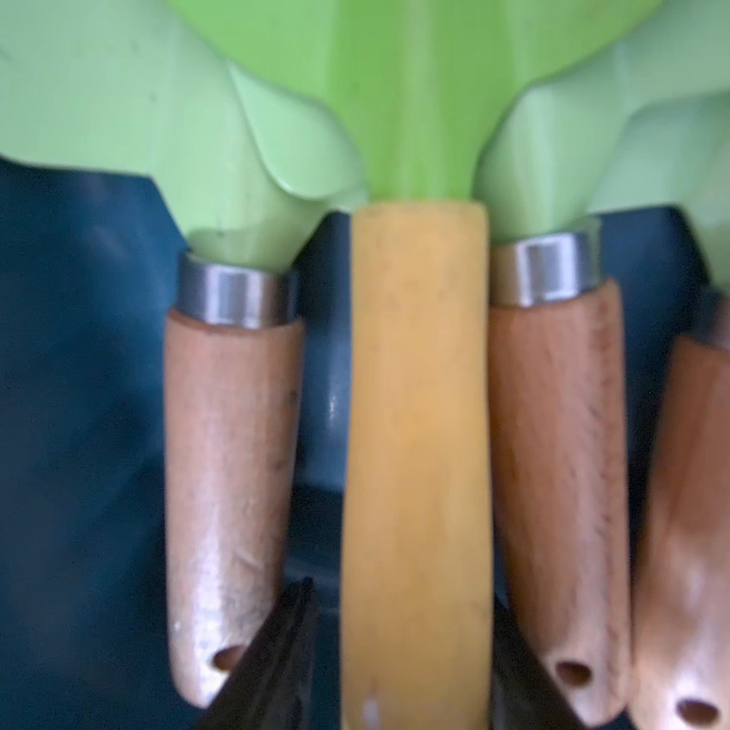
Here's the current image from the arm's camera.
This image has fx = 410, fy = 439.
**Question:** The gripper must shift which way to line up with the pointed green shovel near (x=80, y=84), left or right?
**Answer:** For the pointed green shovel near (x=80, y=84), it's left.

